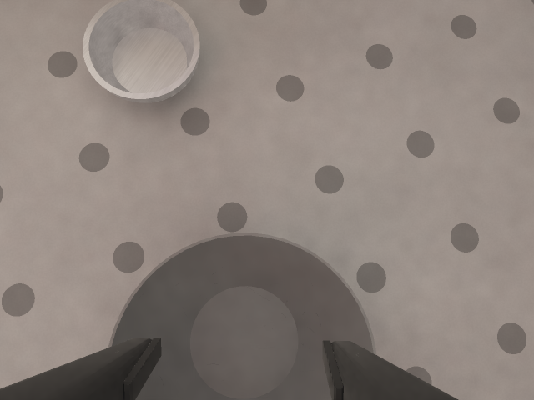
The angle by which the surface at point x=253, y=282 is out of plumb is 34°.
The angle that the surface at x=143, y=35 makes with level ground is 0°.
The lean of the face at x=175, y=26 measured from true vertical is 26°.
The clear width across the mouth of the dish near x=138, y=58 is 49 mm.
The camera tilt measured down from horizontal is 80°.
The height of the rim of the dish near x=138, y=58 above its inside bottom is 15 mm.
